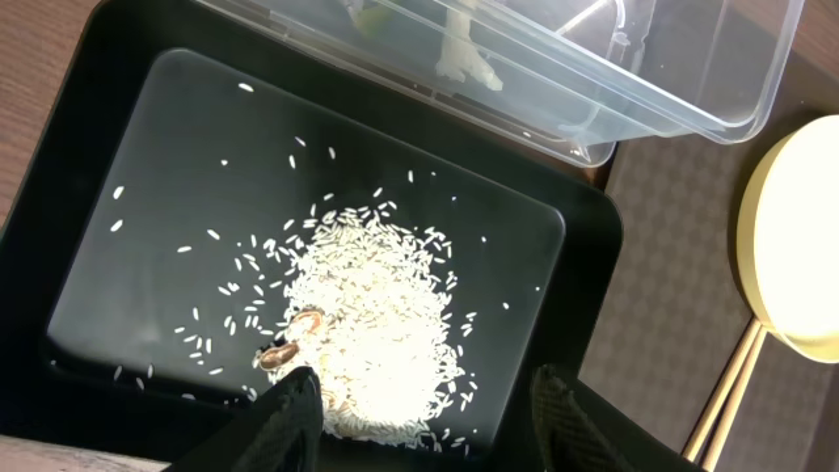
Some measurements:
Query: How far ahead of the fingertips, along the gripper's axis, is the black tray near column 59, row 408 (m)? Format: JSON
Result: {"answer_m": 0.060}
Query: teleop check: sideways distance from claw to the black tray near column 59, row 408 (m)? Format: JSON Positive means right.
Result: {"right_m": -0.157}
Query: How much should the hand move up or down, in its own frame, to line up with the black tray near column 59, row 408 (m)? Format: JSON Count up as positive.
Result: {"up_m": -0.075}
